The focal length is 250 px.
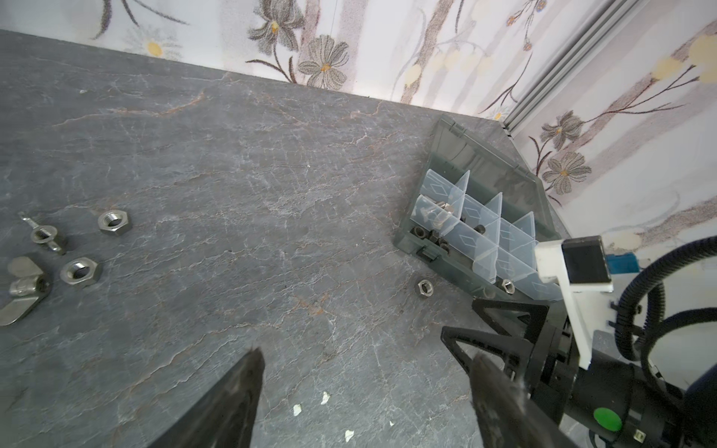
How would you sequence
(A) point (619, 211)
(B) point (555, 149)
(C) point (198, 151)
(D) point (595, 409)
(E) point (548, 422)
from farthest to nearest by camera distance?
(B) point (555, 149)
(A) point (619, 211)
(C) point (198, 151)
(D) point (595, 409)
(E) point (548, 422)

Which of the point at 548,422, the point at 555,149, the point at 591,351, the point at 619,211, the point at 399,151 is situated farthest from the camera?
the point at 555,149

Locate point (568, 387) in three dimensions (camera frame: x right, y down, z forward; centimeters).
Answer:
(14.7, 11.4, 18.3)

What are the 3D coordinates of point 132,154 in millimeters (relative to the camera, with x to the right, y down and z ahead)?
(-297, -79, 315)

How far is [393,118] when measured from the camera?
0.56 m

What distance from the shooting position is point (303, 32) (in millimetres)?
457

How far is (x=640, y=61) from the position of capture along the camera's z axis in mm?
535

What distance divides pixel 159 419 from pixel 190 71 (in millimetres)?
455

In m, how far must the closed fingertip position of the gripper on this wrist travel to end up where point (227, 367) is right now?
0.23

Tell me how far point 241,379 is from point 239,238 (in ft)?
0.87

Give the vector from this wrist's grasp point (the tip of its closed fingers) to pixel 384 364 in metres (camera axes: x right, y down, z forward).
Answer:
(0.022, 0.112, 0.210)

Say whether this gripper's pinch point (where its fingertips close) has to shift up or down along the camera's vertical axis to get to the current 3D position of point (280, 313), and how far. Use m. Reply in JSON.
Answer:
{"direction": "down", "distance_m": 0.049}

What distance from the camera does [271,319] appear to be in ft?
0.93

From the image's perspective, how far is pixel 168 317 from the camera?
252 millimetres

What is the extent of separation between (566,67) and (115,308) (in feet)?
3.16

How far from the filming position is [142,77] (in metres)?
0.38

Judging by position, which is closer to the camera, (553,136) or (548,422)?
(548,422)

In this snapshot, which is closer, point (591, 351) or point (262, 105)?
point (591, 351)

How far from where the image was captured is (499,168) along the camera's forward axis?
2.003 ft

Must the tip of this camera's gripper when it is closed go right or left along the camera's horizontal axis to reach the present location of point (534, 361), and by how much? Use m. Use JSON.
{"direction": "right", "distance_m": 0.126}

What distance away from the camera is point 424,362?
1.060 feet

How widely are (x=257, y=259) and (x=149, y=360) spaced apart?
0.13 meters

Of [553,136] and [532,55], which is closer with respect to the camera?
[532,55]

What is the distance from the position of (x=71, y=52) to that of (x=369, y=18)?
18.02 inches

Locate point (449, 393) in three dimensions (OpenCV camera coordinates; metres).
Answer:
(0.104, 0.203, 0.315)

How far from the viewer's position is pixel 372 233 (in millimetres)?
389

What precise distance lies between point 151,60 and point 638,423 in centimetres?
68.8
